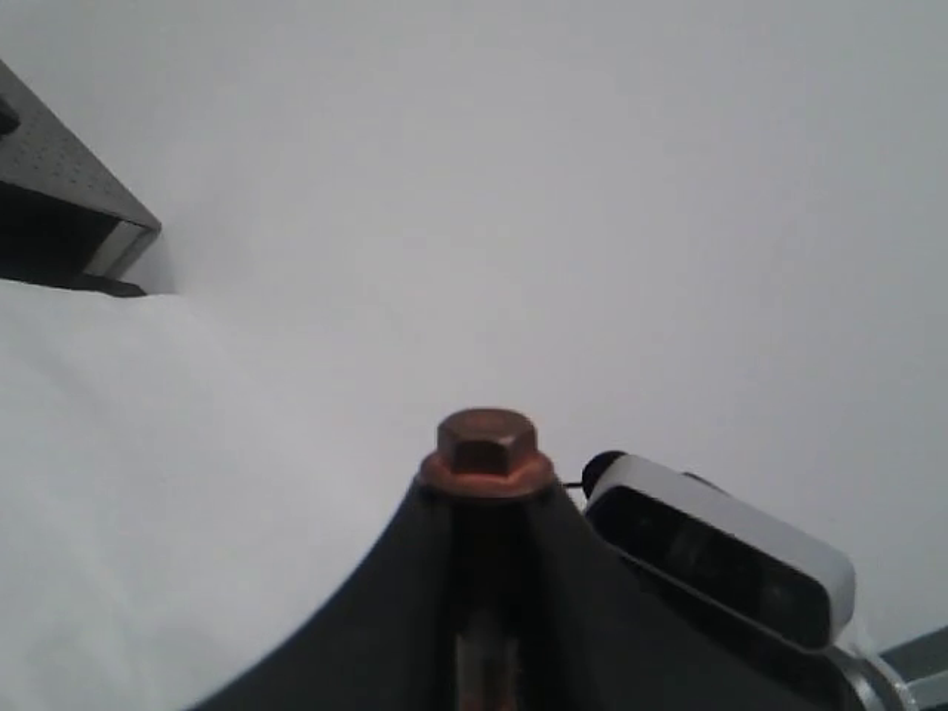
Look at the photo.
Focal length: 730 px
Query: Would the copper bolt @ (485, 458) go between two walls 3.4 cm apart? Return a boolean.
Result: true
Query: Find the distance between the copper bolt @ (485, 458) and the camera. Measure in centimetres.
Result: 10.3
